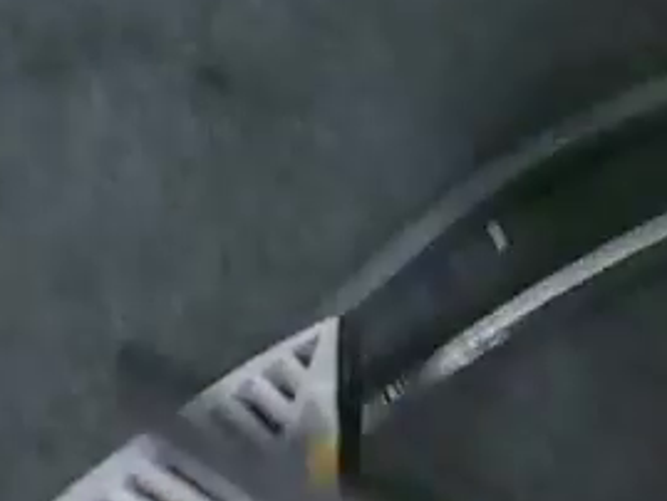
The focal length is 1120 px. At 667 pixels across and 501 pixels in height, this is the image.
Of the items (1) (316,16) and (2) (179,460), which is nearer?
(2) (179,460)

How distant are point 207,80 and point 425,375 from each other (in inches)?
2.02

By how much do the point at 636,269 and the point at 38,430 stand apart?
9.4 cm

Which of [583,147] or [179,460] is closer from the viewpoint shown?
[179,460]

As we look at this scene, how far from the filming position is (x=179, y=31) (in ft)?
0.503

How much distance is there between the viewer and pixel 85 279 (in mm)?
170

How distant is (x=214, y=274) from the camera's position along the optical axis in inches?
6.58

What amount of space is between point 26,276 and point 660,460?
9.7 centimetres

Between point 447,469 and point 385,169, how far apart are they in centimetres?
4.6

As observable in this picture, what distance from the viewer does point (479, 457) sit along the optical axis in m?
0.166

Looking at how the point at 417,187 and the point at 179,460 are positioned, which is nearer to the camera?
the point at 179,460

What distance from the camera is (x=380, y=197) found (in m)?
0.159

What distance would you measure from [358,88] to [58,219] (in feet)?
0.158

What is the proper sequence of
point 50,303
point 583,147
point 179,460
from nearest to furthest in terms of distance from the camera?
point 179,460 < point 583,147 < point 50,303

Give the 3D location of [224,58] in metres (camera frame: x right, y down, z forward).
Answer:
(-0.015, -0.026, 0.154)

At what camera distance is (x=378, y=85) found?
0.153m

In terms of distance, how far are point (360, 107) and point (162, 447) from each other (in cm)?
6.4

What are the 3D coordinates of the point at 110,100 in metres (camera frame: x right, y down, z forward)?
(-0.031, -0.021, 0.158)

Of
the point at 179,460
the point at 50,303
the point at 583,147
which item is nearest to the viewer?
the point at 179,460

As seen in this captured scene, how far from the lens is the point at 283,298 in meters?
0.166

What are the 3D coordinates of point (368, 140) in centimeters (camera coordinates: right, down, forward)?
(0.5, -1.5, 15.6)

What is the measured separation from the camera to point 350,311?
0.157m

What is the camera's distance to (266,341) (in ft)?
0.554
